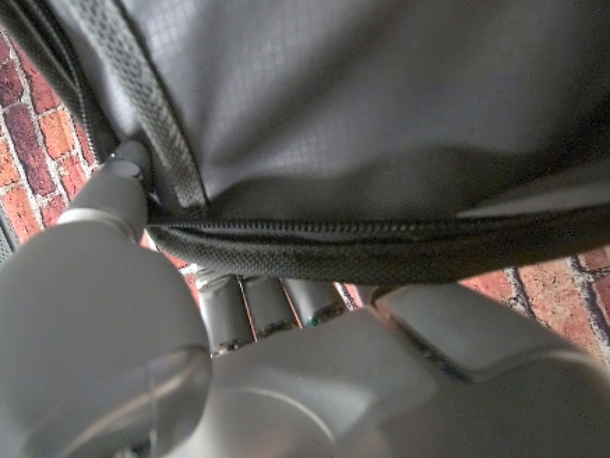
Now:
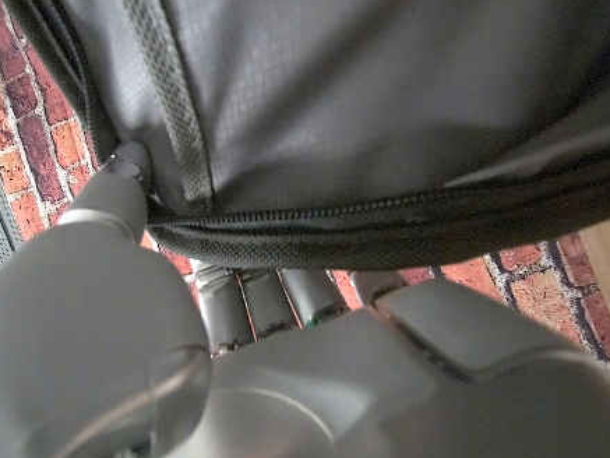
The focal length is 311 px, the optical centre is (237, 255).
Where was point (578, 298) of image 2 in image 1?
[590, 282]
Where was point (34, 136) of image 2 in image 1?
[21, 126]
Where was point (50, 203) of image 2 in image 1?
[42, 196]
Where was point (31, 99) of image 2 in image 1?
[16, 87]
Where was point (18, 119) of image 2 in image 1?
[5, 109]
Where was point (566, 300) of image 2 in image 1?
[576, 285]
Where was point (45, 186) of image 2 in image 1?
[35, 178]
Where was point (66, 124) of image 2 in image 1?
[54, 113]
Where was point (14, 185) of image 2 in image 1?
[3, 177]
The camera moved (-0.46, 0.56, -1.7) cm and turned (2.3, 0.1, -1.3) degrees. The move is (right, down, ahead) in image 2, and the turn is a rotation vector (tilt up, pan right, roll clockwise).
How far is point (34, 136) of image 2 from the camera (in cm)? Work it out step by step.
Same point in image 1: (21, 126)
Lens distortion: small, but non-square pixels can throw off triangulation
Estimated depth ~ 64.2 cm
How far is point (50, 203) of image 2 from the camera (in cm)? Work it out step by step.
Same point in image 1: (42, 196)
Lens distortion: small
With the camera's turn undone = (42, 196) rotated by (-2.3, -0.1, 1.3) degrees = (44, 204)
Parallax in x = 44 - 50 = -6 px, too small to triangulate
Estimated depth ~ 62.7 cm
